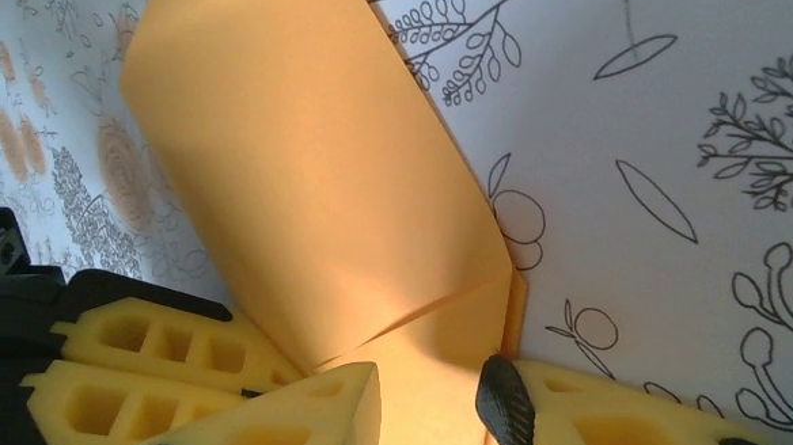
Q1. lateral offset of the paper sheet at (580, 132) from the gripper fingers, in mm? Number only. Positive means right.
A1. 18

Q2. What is the two-direction offset between the gripper axis and the orange sheet at (336, 206), in mm? Number only. Count right and down as positive.
A2. [-22, -20]

Q3. Approach-axis distance from fingertips to the orange sheet at (336, 206), please. Report lengths in mm. Number only.
A3. 29

Q4. Would the jaws have to travel up or down in the wrist-cam image to be aimed directly at the paper sheet at (580, 132)?
A4. up

